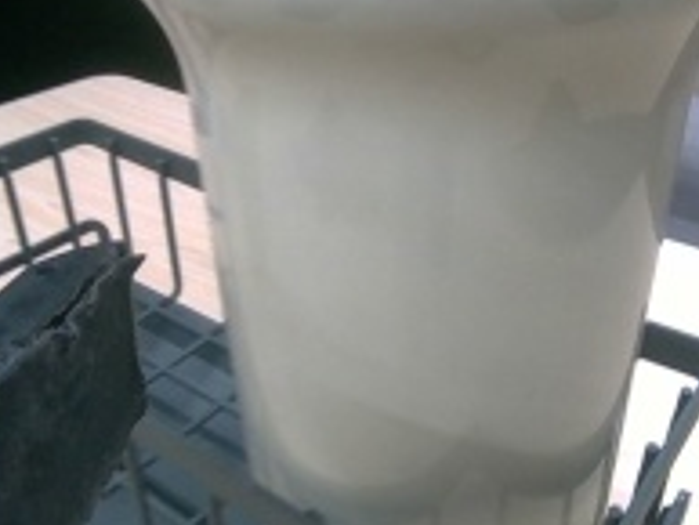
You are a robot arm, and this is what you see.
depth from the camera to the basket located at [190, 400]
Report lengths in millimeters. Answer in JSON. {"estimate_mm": 264}
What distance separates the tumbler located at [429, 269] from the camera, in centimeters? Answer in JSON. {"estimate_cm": 10.3}
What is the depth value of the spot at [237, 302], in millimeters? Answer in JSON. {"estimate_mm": 129}
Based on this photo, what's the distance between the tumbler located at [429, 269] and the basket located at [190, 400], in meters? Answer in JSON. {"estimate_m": 0.179}
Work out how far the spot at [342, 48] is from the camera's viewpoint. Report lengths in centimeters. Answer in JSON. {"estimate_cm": 8.6}
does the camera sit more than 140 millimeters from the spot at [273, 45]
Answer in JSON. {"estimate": false}
